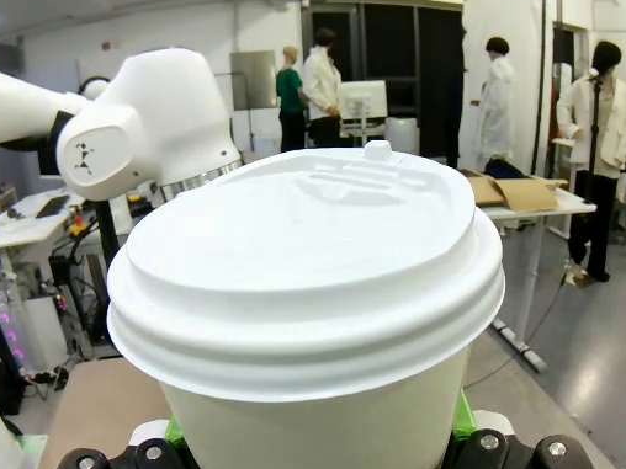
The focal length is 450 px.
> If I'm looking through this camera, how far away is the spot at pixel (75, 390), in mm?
732
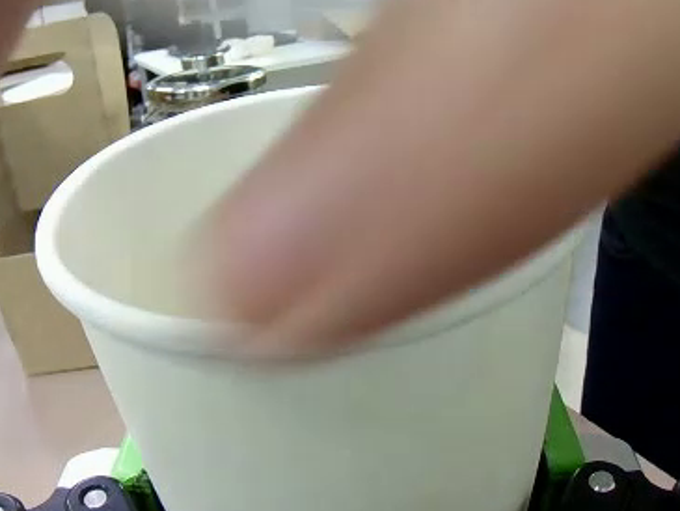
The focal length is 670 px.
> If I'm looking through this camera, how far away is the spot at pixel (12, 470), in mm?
349
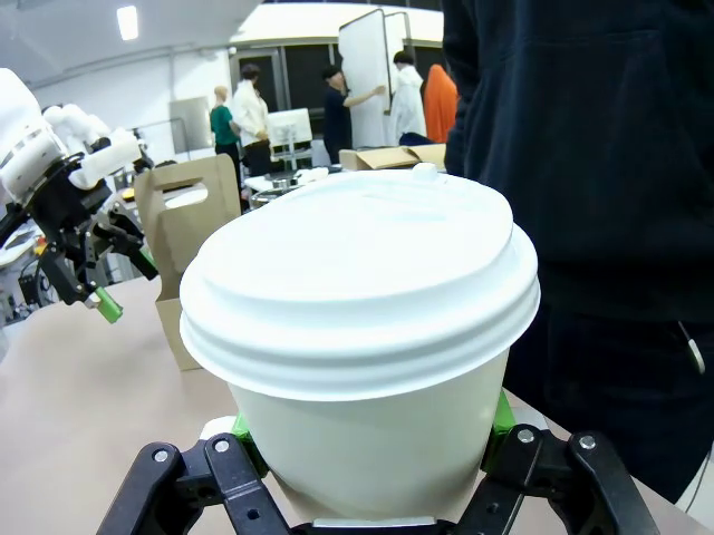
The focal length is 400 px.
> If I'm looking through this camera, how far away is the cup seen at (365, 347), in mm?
63
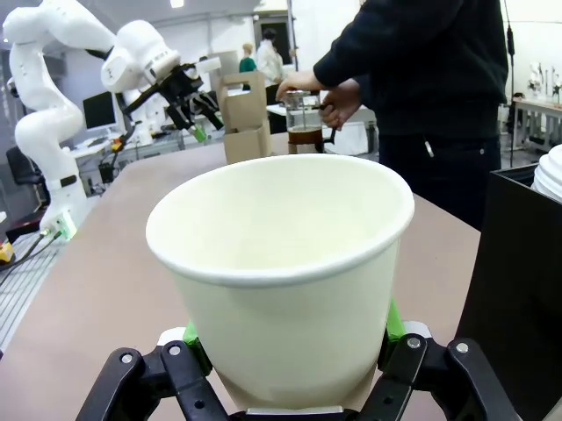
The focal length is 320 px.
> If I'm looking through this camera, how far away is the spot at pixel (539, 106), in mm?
3331
